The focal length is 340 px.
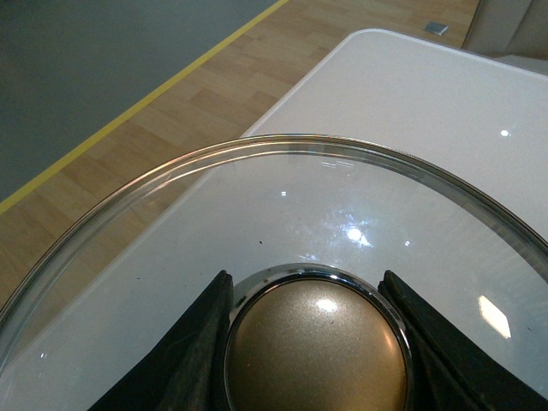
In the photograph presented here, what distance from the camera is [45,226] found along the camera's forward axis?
49.15 inches

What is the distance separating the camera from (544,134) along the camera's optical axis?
0.397 meters

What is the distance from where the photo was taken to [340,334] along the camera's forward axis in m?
0.078

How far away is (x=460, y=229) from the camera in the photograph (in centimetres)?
17.6

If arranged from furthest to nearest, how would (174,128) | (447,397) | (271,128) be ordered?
(174,128)
(271,128)
(447,397)

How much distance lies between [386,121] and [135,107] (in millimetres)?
1517

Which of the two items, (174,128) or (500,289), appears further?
(174,128)

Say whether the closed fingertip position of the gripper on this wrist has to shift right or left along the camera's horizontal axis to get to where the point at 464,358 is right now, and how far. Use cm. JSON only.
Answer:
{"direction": "right", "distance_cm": 2.8}

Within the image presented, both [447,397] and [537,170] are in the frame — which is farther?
[537,170]

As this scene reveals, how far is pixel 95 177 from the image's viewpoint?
138.3 centimetres

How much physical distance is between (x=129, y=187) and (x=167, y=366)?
123 mm

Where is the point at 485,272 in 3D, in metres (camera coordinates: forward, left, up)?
(0.174, -0.109, -0.032)

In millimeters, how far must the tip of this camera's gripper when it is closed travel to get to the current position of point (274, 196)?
106

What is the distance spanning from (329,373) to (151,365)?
3.7 centimetres

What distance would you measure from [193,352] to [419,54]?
1.803 feet

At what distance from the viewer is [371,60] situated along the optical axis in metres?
0.489

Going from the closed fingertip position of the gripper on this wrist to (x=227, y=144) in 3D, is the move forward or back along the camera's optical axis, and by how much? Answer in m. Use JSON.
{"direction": "forward", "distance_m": 0.081}

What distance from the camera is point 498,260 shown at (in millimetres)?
162

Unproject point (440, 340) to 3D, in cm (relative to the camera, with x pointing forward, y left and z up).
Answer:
(7.0, -3.5, -2.7)

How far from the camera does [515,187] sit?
1.168 feet

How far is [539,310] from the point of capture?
0.528 ft

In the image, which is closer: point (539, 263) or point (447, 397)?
point (447, 397)

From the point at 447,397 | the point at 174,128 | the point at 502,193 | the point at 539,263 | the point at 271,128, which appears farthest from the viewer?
the point at 174,128

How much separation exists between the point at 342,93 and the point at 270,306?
41.9cm

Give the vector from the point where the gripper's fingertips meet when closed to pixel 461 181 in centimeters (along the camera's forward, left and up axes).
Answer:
(6.6, -8.4, 3.5)

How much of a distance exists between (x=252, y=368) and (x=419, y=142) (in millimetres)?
385

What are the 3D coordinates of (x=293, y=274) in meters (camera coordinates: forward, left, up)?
(0.086, -0.005, -0.016)
